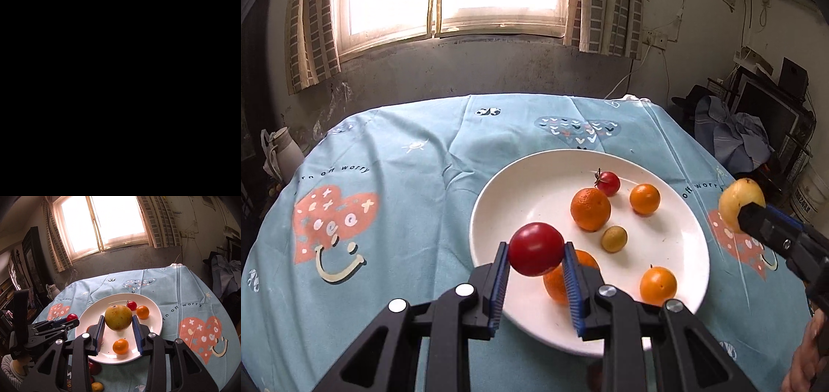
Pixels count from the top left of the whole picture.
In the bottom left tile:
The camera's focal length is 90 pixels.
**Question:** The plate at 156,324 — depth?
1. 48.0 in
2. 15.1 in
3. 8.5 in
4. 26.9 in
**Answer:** 3. 8.5 in

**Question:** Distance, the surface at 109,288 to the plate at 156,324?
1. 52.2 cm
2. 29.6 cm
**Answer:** 2. 29.6 cm

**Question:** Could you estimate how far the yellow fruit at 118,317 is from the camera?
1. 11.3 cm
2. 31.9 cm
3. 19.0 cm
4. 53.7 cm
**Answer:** 1. 11.3 cm

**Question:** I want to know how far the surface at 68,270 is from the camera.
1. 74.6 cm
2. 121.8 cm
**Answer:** 2. 121.8 cm

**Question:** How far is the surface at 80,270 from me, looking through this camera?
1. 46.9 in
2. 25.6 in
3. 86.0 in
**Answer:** 1. 46.9 in

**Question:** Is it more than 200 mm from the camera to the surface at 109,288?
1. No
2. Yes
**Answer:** 2. Yes

